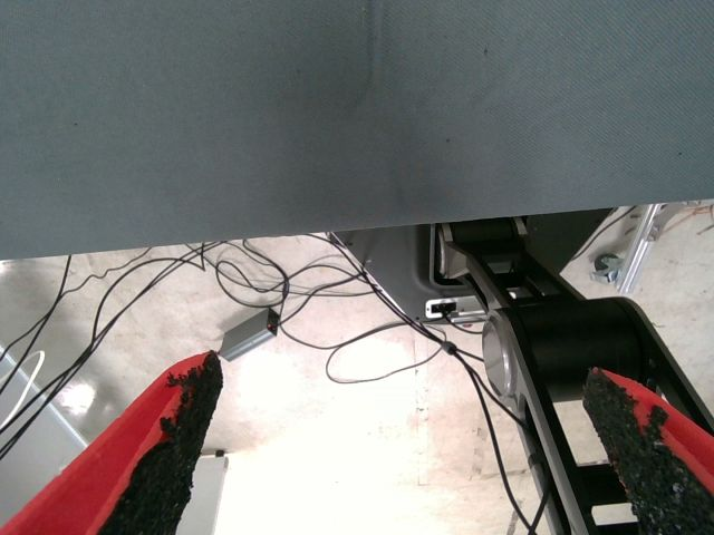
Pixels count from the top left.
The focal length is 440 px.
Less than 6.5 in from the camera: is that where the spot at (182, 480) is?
Yep
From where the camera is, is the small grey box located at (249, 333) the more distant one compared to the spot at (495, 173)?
Yep
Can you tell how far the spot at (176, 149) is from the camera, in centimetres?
18.6
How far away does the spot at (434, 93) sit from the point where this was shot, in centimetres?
18.0
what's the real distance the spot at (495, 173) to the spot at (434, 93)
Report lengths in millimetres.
49
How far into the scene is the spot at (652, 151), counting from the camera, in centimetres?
20.2
